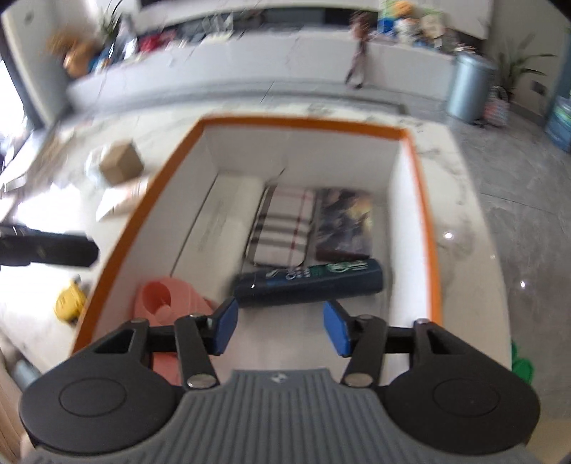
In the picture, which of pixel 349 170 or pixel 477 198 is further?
pixel 477 198

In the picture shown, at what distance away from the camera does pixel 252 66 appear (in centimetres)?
143.0

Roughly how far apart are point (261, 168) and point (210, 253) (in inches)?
4.35

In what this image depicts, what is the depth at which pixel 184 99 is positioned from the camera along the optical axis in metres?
1.47

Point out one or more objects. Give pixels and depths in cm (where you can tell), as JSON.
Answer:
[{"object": "dark blue bottle", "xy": [311, 282], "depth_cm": 23.3}, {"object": "plaid pouch", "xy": [282, 228], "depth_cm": 28.3}, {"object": "dark picture book", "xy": [343, 225], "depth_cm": 27.4}, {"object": "white case", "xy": [218, 228], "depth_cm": 28.0}, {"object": "pink bottle", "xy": [168, 300]}]

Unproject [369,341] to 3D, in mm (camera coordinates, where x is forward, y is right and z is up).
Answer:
(75, 27, -32)

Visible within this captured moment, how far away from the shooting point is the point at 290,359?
223 millimetres

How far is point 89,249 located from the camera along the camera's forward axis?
0.13m

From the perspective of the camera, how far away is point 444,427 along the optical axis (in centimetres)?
3.7

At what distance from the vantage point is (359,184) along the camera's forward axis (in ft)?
0.93

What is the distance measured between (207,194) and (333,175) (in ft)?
0.48

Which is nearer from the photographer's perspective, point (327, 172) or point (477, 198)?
point (327, 172)

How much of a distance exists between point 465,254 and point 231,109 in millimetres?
483

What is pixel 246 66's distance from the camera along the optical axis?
1.44 m

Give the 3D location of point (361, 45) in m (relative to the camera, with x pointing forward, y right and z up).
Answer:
(1.176, 0.453, 1.103)

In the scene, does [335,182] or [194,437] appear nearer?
[194,437]

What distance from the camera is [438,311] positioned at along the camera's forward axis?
0.417 feet

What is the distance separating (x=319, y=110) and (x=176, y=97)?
4.887 feet
